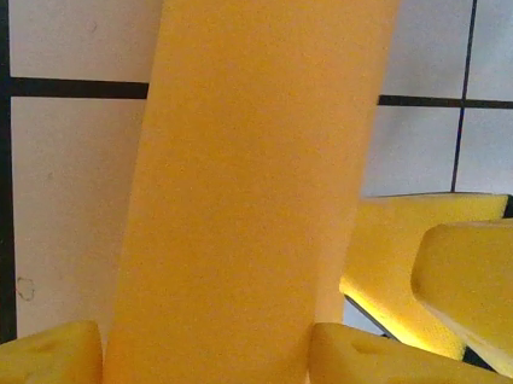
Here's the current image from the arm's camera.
The sheet seen at (x=260, y=120) — how much sideways and how much up or down to line up? A rough figure will do. Answer: 0 inches to the right and 2 inches up
what depth is the sheet seen at (x=260, y=120) at
A rough figure will do. Answer: 3 inches
